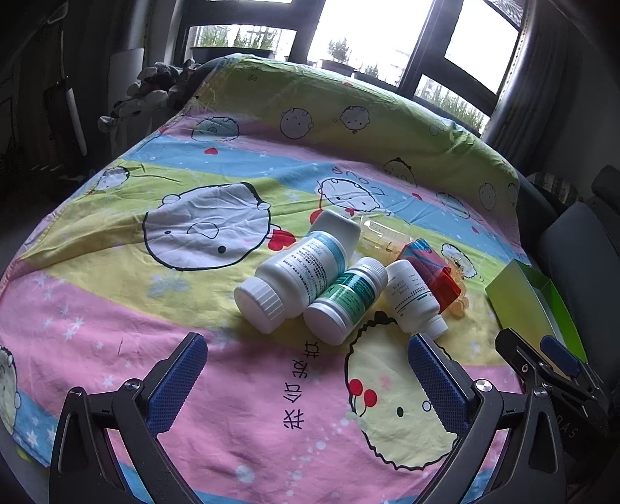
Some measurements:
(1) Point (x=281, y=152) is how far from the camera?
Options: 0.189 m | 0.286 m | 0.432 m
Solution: 0.432 m
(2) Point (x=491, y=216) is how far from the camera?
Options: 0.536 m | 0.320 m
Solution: 0.536 m
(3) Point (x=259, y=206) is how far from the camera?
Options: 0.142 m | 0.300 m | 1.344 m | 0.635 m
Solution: 0.300 m
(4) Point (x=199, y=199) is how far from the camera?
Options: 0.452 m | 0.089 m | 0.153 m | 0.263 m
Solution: 0.263 m
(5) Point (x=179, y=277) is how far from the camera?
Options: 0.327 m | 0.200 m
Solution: 0.200 m
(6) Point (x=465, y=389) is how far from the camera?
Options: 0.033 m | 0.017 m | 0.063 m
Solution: 0.063 m
